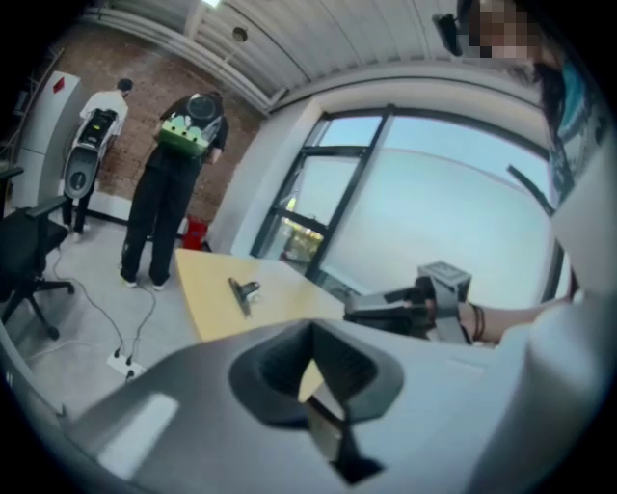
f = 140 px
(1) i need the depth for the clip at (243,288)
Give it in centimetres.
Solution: about 42.8 centimetres
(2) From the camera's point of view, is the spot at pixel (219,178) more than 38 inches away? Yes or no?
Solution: yes
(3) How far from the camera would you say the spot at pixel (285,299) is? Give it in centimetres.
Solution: about 53.3 centimetres
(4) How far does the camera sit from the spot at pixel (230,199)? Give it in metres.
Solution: about 2.119 metres
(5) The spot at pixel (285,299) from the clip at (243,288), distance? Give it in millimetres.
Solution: about 172 millimetres
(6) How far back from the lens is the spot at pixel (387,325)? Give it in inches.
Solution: about 6.3 inches
